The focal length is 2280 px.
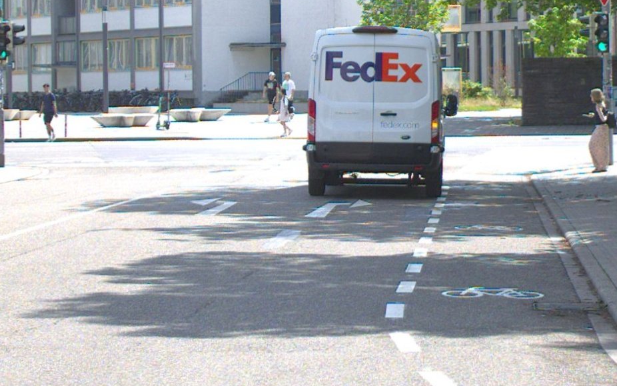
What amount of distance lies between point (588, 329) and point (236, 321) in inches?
93.0

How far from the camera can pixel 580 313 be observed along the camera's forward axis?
16.3 m

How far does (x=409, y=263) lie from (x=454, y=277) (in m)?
1.55

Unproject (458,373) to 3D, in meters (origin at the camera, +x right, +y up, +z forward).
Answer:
(0.82, -0.98, 12.59)

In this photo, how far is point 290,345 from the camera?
45.9 feet

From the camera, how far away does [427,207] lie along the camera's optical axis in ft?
102

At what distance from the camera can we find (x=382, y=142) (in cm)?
3330

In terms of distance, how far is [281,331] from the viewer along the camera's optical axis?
1482 cm

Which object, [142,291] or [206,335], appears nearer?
[206,335]

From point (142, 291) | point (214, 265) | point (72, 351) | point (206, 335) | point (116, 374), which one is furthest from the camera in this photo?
point (214, 265)

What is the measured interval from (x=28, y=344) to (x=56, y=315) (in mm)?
1925

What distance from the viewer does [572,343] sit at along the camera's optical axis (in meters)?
14.2

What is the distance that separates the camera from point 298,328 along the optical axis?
1499cm

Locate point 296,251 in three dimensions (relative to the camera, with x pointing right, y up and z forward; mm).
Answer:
(-120, -566, 22167)

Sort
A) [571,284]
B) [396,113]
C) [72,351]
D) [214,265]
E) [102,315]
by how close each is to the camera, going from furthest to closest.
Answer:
[396,113] > [214,265] > [571,284] > [102,315] > [72,351]

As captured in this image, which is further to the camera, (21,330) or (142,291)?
(142,291)

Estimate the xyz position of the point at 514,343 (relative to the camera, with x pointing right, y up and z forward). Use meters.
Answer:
(1.28, -0.92, 14.19)

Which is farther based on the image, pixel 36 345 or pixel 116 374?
pixel 36 345

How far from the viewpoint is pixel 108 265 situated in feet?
66.9

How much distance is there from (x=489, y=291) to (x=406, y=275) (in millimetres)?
1960

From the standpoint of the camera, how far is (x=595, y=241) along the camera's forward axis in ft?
78.0

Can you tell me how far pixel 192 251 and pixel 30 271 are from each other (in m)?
2.95

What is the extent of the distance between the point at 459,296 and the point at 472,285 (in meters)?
1.22
